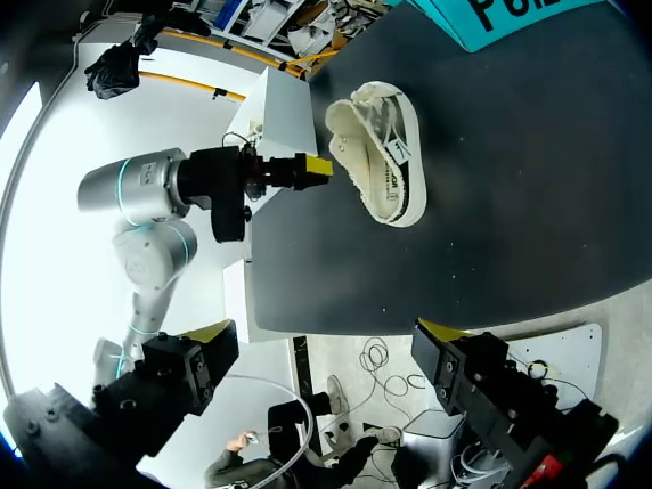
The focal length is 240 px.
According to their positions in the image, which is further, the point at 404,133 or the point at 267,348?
the point at 267,348

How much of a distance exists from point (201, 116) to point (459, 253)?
2.033 meters

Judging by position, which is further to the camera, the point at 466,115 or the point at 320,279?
the point at 320,279

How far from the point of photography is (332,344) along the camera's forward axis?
152.5 cm

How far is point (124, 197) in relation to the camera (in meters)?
0.217

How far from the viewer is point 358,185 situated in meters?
0.332

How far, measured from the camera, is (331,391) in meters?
1.480

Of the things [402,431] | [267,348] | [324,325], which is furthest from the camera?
[267,348]

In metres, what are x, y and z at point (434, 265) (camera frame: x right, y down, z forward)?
(0.143, 0.027, 0.294)

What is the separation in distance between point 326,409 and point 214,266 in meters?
1.229

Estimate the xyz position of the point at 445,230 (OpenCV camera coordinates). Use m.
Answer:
(0.155, -0.017, 0.286)

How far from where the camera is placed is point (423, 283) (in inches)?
12.00

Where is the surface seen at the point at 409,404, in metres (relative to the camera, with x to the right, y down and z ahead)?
(0.443, 0.850, 1.015)

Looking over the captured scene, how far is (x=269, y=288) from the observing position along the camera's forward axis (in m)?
0.654

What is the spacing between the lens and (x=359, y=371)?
131.9 cm

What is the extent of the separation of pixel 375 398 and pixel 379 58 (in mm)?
1549

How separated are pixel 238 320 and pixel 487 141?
1319 mm

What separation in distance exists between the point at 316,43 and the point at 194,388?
263.8 centimetres

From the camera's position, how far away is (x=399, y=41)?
0.342 metres

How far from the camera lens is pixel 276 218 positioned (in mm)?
650

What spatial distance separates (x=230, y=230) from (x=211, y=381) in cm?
20.3

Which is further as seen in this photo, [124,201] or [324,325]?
[324,325]

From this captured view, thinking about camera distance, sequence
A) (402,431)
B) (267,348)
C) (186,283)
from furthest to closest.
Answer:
(267,348)
(186,283)
(402,431)
